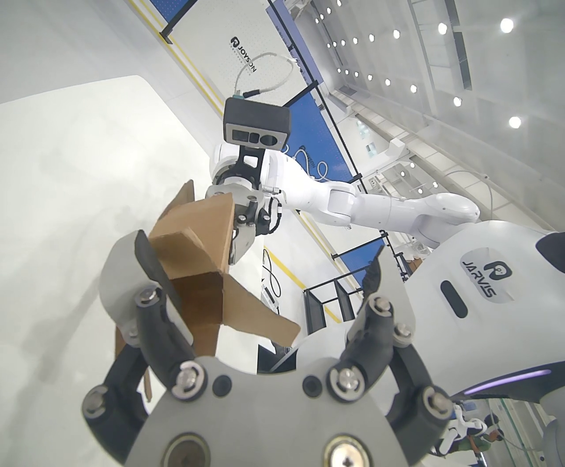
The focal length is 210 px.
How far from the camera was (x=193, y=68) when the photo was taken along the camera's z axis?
247.6 centimetres

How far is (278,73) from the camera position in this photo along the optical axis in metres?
2.46

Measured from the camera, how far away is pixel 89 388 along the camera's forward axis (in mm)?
208

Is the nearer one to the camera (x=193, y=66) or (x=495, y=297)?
(x=495, y=297)

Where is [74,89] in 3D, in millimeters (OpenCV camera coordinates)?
(-345, -261, 339)

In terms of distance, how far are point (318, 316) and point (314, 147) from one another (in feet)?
7.27

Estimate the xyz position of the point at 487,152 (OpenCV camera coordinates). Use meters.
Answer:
(4.009, -1.552, 3.585)

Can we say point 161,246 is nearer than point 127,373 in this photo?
No

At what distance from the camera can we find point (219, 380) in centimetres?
6.0

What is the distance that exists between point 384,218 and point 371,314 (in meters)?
0.49

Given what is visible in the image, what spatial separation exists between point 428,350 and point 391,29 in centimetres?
602.6

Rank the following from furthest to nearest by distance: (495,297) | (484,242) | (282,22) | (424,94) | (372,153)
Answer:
(372,153) > (424,94) > (282,22) > (484,242) > (495,297)

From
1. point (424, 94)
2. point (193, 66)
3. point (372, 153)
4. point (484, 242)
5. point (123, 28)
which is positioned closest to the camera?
point (484, 242)

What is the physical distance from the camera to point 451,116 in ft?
12.98

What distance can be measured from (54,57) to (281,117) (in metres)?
1.65

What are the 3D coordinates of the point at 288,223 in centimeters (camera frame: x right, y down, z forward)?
(26.7, -20.2, 304.9)

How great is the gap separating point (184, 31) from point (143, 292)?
337.3 cm

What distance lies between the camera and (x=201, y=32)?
2266 mm

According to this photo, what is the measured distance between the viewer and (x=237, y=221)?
21.9 cm

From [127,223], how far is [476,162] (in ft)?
19.02

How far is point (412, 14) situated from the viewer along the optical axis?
10.853ft

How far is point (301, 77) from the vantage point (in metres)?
2.48
